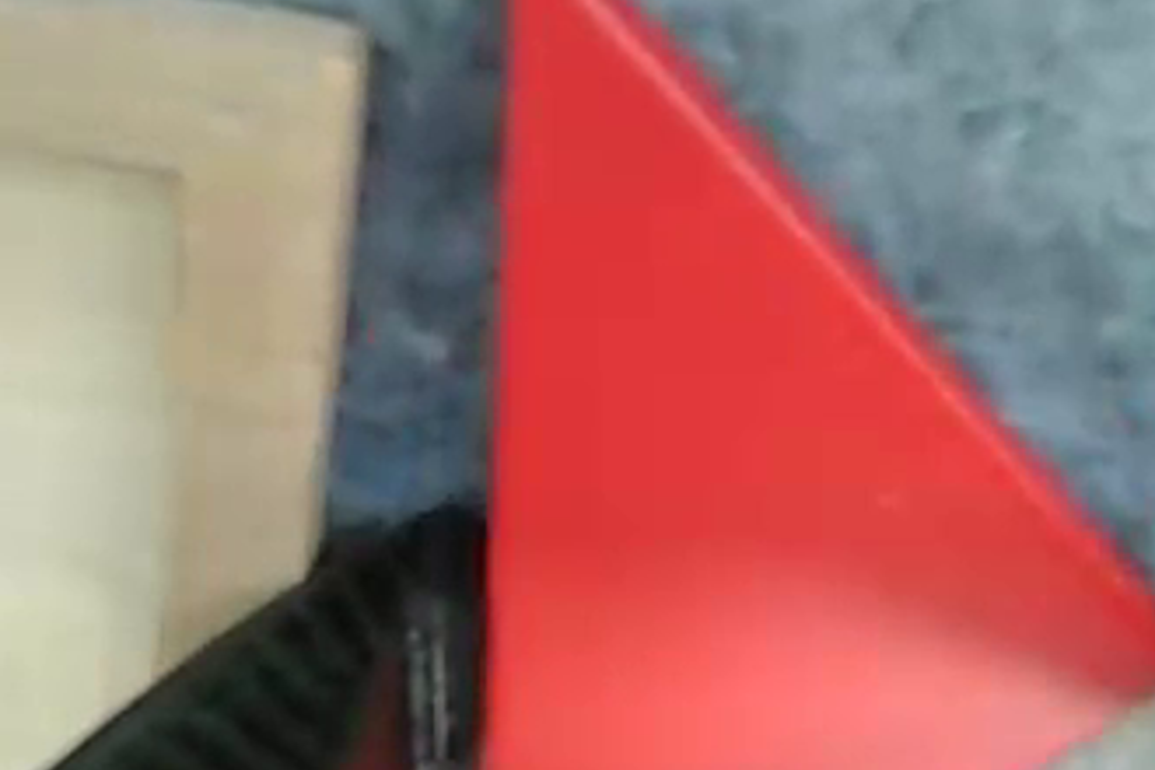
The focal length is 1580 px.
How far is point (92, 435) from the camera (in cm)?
11.2
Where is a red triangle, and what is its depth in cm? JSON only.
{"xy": [803, 610], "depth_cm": 11.1}
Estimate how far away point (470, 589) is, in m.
0.112
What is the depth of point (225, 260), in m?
0.100
